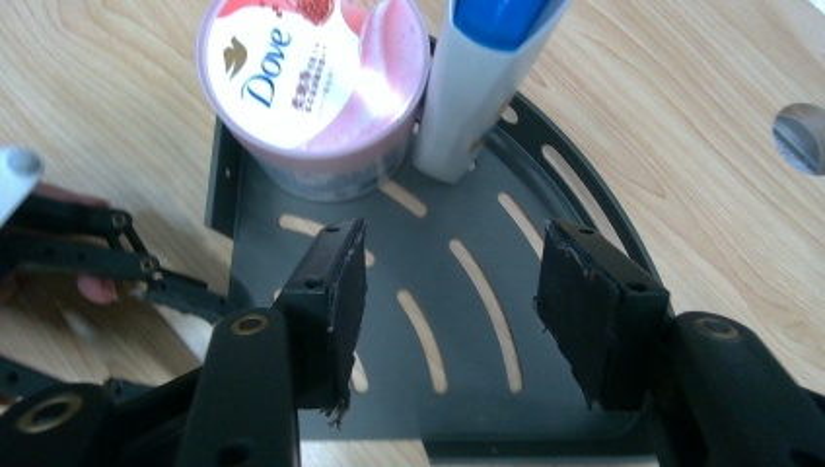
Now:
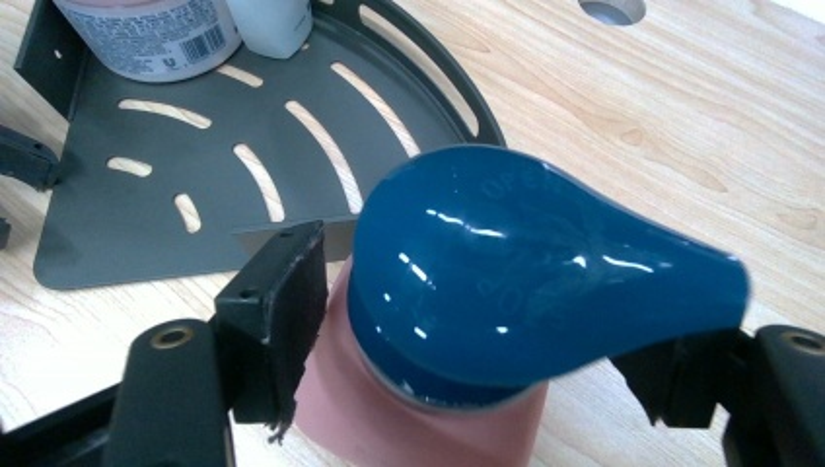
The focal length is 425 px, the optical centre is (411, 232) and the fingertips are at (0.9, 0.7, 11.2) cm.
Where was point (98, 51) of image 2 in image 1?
[264, 165]
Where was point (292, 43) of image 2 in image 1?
[463, 166]
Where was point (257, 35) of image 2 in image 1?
[430, 154]
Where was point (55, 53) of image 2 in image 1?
[226, 172]
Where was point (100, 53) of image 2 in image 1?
[266, 167]
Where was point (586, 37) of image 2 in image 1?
[772, 188]
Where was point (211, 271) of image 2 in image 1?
[380, 439]
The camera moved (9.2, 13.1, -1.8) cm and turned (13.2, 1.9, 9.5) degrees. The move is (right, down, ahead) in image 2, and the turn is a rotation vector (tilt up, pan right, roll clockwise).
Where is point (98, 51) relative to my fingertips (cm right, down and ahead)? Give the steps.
Match in image 1: (264, 165)
Lens distortion: small
Corrected for the turn = (264, 165) rotated by (-13.2, -1.9, -9.5) degrees = (248, 289)
Parallax in y = 289 − 51 = 238 px
Pixels from centre = 289 − 232 = 57 px
Depth = (focal length × move down − pixels from centre × move ahead) ÷ parallax = (425 × 13.1 − 57 × (-1.8)) ÷ 238 = (5567.5 − (-102.6)) ÷ 238 = 5670.1 ÷ 238 = 23.8 cm
Right of the camera ≈ -17.8 cm
Down from the camera ≈ -10.3 cm
Offset = (right, down, depth) − fingertips = (-17.8, -10.3, 23.8) − (0.9, 0.7, 11.2) = (-18.7, -11.0, 12.6) cm
Would closing now pinch that exact spot? no
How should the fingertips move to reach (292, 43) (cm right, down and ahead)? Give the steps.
Match in image 1: (463, 166)
Lens distortion: small
Corrected for the turn = (463, 166) rotated by (-13.2, -1.9, -9.5) degrees = (445, 258)
Parallax in y = 258 − 43 = 215 px
Pixels from centre = 258 − 232 = 26 px
Depth = (focal length × move down − pixels from centre × move ahead) ÷ parallax = (425 × 13.1 − 26 × (-1.8)) ÷ 215 = (5567.5 − (-46.8)) ÷ 215 = 5614.3 ÷ 215 = 26.1 cm
Right of the camera = (x − centre x) × depth ÷ focal length = (292 − 411) × 26.1 ÷ 425 = -7.3 cm
Down from the camera = (y − centre y) × depth ÷ focal length = (43 − 232) × 26.1 ÷ 425 = -11.6 cm
Offset = (right, down, depth) − fingertips = (-7.3, -11.6, 26.1) − (0.9, 0.7, 11.2) = (-8.2, -12.3, 14.9) cm
Would closing now pinch that exact spot? no
